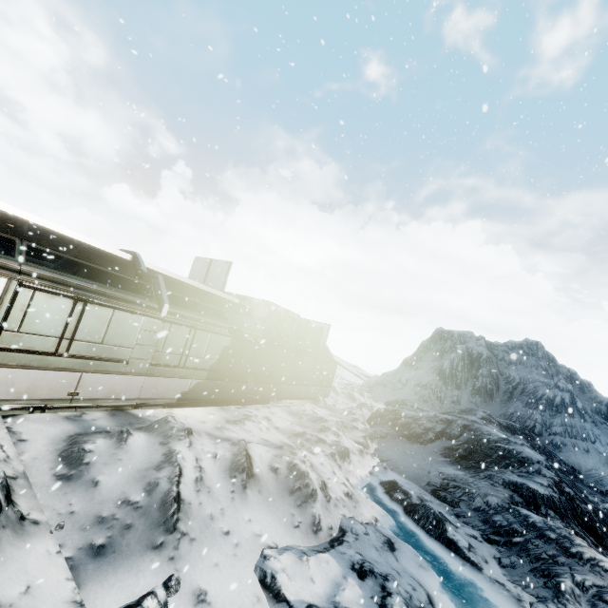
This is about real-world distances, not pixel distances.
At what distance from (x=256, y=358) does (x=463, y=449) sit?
1144 cm

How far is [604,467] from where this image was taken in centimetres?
2233

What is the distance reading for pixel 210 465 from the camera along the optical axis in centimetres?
734

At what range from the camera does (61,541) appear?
15.4 ft

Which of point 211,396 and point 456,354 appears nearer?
point 211,396

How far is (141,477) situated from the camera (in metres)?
6.15

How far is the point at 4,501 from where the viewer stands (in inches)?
174

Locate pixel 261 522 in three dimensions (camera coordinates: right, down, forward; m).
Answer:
(-0.93, 4.80, 6.70)

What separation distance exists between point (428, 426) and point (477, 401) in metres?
15.0

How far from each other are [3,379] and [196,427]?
15.7ft

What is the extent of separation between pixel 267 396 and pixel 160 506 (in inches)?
373

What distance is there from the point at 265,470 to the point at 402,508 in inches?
205

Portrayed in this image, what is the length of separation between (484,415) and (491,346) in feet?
53.2

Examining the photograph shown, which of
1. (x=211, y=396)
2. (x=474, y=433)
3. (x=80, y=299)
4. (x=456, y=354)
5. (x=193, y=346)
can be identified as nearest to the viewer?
(x=80, y=299)

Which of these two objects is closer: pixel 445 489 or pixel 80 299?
pixel 80 299

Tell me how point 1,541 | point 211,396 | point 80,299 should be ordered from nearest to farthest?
point 1,541 < point 80,299 < point 211,396

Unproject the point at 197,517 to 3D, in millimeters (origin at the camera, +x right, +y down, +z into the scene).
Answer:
(-2071, 4133, 5891)

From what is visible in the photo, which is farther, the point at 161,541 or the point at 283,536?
the point at 283,536

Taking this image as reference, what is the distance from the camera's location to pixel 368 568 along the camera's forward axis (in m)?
6.19

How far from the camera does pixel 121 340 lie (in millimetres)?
8547

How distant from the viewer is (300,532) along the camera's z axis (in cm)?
696

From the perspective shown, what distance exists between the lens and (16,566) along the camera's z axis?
4.03 m

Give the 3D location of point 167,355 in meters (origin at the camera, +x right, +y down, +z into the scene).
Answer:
(-4.44, 1.68, 9.89)
